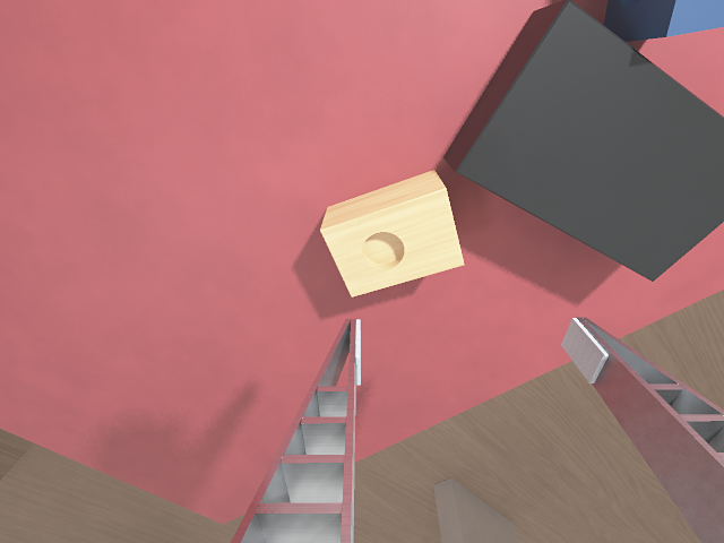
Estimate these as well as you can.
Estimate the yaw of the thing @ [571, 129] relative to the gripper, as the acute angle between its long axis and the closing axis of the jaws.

27 degrees

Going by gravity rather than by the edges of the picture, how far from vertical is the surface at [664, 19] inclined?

1 degree

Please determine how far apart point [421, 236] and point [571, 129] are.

7.8 centimetres

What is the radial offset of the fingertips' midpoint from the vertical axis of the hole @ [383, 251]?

2.5 centimetres

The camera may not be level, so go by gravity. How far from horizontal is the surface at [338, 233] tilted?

0 degrees

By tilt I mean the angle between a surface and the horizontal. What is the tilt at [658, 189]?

0 degrees

